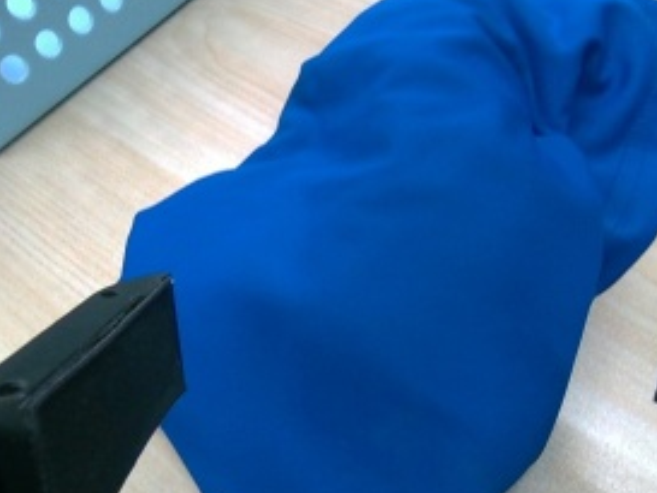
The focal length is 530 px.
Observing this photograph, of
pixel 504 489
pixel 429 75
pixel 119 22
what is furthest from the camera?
pixel 119 22

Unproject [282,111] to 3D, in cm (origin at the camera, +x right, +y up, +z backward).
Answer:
(-1.5, 4.5, -17.9)

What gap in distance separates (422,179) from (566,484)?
8.1 cm

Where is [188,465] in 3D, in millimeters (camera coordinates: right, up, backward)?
(-32, -51, -123)

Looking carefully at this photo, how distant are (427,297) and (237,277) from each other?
0.153 ft

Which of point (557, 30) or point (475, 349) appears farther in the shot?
point (557, 30)

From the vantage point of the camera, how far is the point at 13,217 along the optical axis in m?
0.186

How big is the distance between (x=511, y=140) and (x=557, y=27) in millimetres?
60

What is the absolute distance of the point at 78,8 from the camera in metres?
0.197

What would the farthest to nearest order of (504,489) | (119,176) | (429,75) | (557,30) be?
(119,176)
(557,30)
(429,75)
(504,489)

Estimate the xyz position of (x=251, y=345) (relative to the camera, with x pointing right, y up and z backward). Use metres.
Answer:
(-0.018, -0.023, -0.123)

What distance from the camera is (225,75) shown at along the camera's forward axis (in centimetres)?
21.0

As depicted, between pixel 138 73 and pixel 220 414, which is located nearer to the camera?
pixel 220 414

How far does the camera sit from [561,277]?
119 millimetres

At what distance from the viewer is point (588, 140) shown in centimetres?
16.4

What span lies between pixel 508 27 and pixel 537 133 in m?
0.033

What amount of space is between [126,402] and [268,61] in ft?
0.545

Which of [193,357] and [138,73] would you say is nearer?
[193,357]

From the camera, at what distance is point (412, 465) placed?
0.355ft

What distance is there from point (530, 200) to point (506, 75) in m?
0.045

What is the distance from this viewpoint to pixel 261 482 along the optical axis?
0.380 ft

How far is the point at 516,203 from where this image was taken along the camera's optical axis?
121mm

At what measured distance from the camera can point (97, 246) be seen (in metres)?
0.175
